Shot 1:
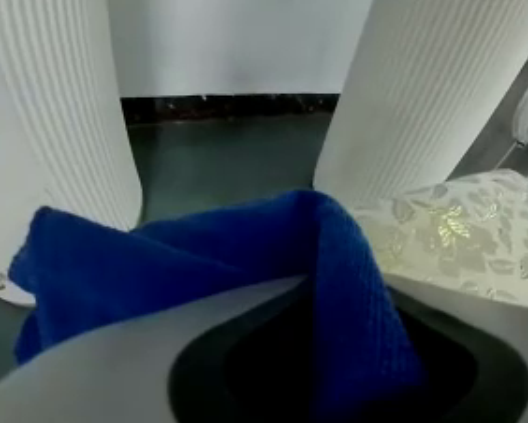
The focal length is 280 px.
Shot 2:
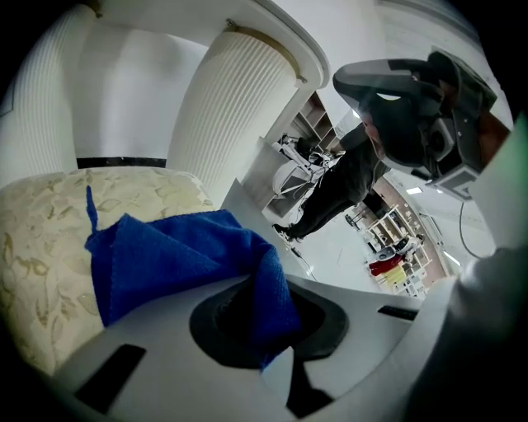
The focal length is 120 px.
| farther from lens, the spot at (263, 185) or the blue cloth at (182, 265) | The spot at (263, 185). |
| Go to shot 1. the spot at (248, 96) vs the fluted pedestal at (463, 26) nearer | The fluted pedestal at (463, 26). |
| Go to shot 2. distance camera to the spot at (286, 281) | 8.8 centimeters. |
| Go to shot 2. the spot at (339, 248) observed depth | 213.0 centimeters. |
